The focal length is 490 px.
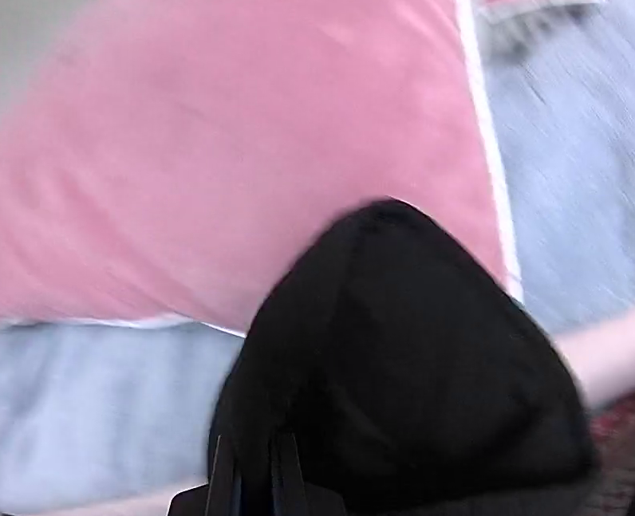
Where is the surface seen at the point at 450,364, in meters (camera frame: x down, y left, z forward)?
(0.035, -0.045, 0.158)

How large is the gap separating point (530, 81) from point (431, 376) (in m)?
0.159

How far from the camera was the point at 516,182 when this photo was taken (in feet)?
0.683

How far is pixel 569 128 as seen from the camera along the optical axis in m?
0.203

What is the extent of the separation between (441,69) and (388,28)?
31 millimetres

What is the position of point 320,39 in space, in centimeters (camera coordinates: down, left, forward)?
(-10.5, -0.4, 21.8)

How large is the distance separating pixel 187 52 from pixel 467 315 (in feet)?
0.673

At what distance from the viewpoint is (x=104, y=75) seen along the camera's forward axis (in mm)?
286

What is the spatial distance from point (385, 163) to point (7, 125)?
0.349m

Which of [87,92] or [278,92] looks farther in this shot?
[87,92]

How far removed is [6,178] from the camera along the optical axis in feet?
1.110

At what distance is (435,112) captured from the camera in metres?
0.202

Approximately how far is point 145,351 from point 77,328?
88mm

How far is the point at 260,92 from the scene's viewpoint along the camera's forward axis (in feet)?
0.744

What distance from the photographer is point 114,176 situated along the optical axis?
10.70 inches

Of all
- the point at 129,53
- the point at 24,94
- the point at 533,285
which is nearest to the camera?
the point at 533,285

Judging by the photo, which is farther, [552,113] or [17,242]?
[17,242]

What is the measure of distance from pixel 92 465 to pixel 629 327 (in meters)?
0.420

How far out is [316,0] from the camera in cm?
22.3

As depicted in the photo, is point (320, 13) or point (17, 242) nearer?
point (320, 13)

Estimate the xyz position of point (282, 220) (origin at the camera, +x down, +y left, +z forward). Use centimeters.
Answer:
(-1.7, 1.6, 21.8)

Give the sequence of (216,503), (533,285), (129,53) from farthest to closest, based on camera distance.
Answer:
(129,53), (533,285), (216,503)

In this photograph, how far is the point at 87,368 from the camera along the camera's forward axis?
36.5 centimetres
